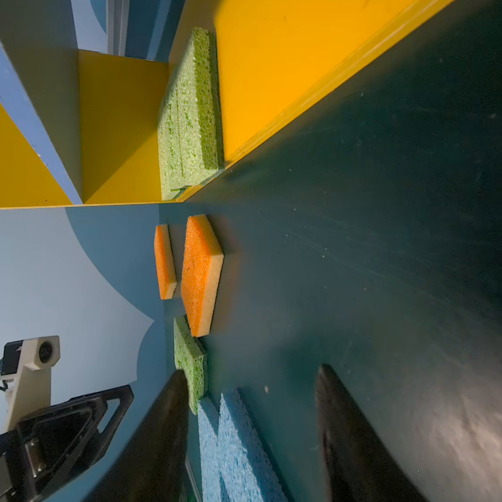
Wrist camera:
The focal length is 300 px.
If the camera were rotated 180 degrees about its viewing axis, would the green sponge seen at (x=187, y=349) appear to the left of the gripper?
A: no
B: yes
A
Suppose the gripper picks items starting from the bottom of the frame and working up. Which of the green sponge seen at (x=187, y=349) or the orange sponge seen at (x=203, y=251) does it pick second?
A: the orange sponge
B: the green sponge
A
